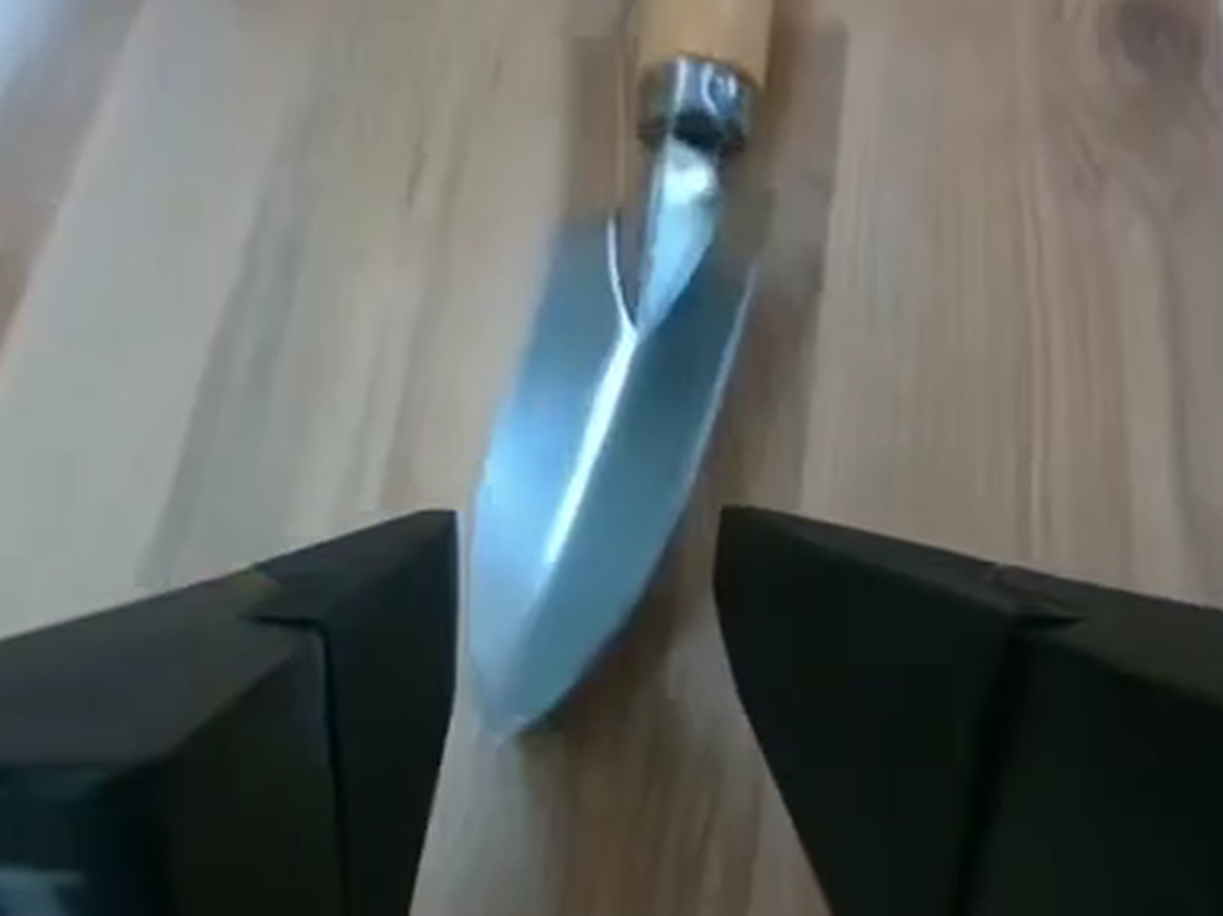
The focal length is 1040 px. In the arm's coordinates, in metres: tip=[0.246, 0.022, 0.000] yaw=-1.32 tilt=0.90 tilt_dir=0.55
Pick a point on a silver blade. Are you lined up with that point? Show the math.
Silver blade: pixel (601, 432)
Spot straight below the gripper: (613, 582)
Gap right in the picture: about 0.000 m
Gap up in the picture: about 0.017 m
Picture right, in the arm's axes = (cos(yaw), sin(yaw)) = (cos(-1.32), sin(-1.32)) = (0.248, -0.969)
Picture up, in the arm's axes = (-sin(yaw), cos(yaw)) = (0.969, 0.248)
Move = gap right * picture right + gap up * picture up = 0.000 * (0.248, -0.969) + 0.017 * (0.969, 0.248) = (0.016, 0.004) m
Target = tip + move = (0.246, 0.022) + (0.016, 0.004) = (0.262, 0.026) m
Length of the move = sqrt(0.016^2 + 0.004^2) = 0.016 m
Lined up (within 0.02 m)? 0.016 < 0.02, so yes
